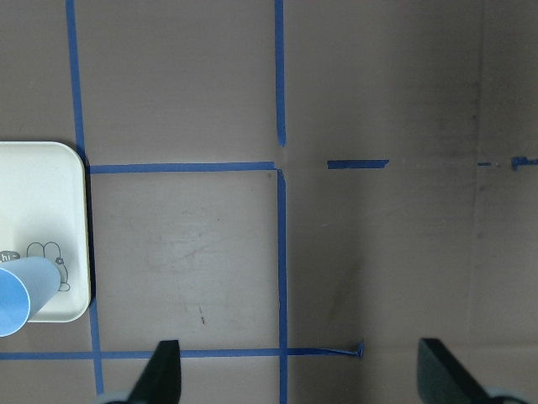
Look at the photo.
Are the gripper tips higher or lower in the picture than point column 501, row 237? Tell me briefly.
In the picture, the gripper tips appear lower than point column 501, row 237.
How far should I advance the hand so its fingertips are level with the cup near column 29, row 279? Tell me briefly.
25.4 cm more.
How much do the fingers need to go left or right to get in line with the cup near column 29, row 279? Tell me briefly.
Looks like 27.3 cm to the left.
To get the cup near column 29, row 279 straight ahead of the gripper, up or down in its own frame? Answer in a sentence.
The gripper should go down.
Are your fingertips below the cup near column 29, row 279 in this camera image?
Yes.
